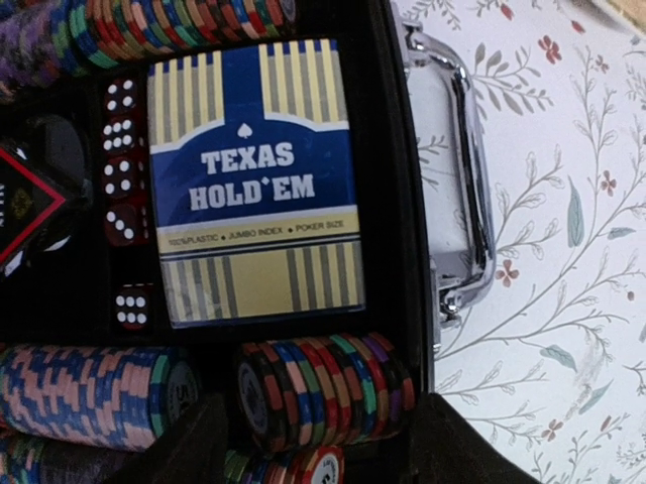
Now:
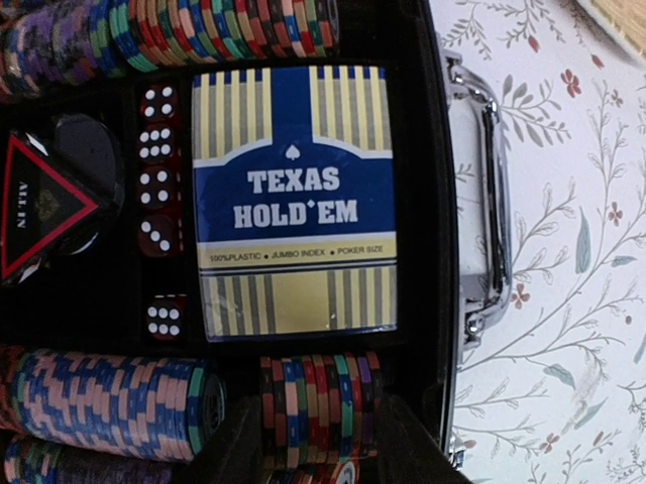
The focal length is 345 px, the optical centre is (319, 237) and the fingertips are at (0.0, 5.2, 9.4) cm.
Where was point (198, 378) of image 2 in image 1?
[161, 365]
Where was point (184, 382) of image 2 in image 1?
[147, 369]
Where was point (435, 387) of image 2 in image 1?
[411, 369]
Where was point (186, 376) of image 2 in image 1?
[150, 363]
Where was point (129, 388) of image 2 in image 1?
[96, 377]
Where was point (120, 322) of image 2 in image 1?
[92, 313]
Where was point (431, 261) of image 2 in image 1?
[393, 233]
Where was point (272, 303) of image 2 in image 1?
[232, 285]
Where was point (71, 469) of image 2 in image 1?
[53, 463]
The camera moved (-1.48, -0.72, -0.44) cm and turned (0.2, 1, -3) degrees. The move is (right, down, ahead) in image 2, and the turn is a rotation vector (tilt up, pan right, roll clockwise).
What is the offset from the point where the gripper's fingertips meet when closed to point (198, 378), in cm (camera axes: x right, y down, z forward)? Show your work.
Match in image 1: (161, 365)
Lens distortion: too large to triangulate
Depth ≈ 9.9 cm
Right of the camera ≈ -3.9 cm
Down from the camera ≈ 4.5 cm
From the fingertips = (right, down, depth) − fingertips = (-3.9, 4.5, 9.9) − (0.0, 5.2, 9.4) = (-3.9, -0.7, 0.5) cm
Is that point where the fingertips would close? maybe
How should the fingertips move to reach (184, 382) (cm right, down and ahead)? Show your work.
Match in image 1: (147, 369)
Lens distortion: too large to triangulate
Depth ≈ 9.7 cm
Right of the camera ≈ -4.3 cm
Down from the camera ≈ 4.6 cm
From the fingertips = (right, down, depth) − fingertips = (-4.3, 4.6, 9.7) − (0.0, 5.2, 9.4) = (-4.3, -0.6, 0.3) cm
Is that point where the fingertips would close? maybe
